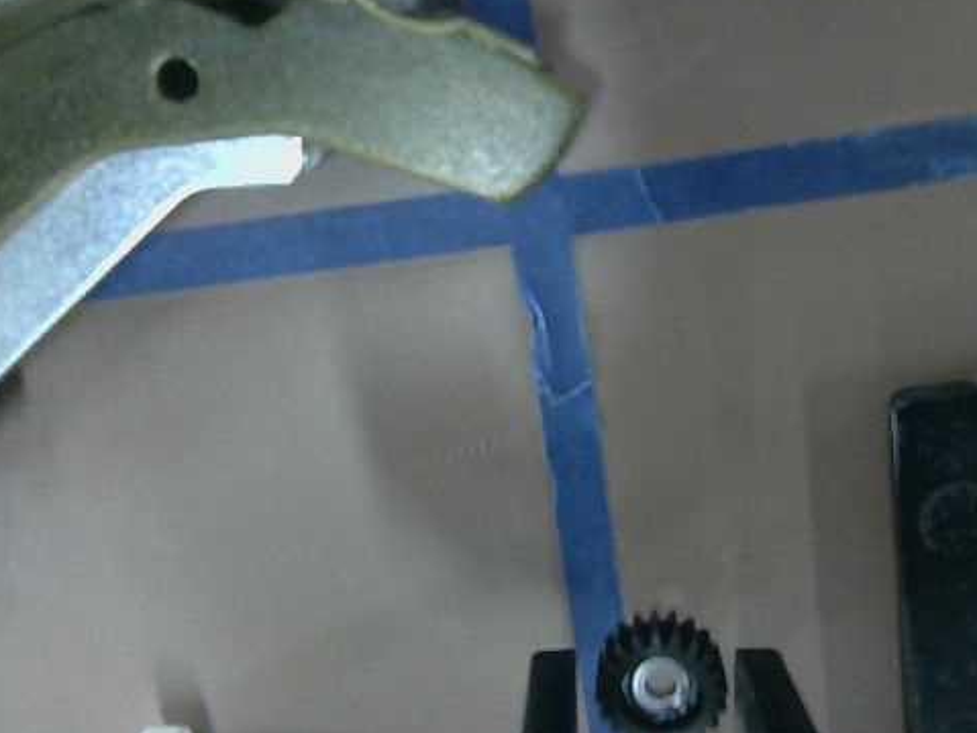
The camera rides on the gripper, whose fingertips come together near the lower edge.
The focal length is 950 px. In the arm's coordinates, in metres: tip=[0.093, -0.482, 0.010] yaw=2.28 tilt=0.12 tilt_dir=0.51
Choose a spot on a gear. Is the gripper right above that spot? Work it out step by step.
Gear: at (663, 687)
Going straight down, the gripper lands at: (654, 708)
Error right in the picture ~ 0.001 m
Error up in the picture ~ 0.003 m
Picture right, in the arm's axes = (cos(yaw), sin(yaw)) = (cos(2.28), sin(2.28)) = (-0.651, 0.759)
Picture up, in the arm's axes = (-sin(yaw), cos(yaw)) = (-0.759, -0.651)
Move = error right * picture right + error up * picture up = 0.001 * (-0.651, 0.759) + 0.003 * (-0.759, -0.651) = (-0.003, -0.001) m
Goal = tip + move = (0.093, -0.482) + (-0.003, -0.001) = (0.090, -0.483) m
Length of the move = sqrt((-0.003)**2 + (-0.001)**2) = 0.003 m
Lined up (within 0.02 m)? 0.003 < 0.02, so yes
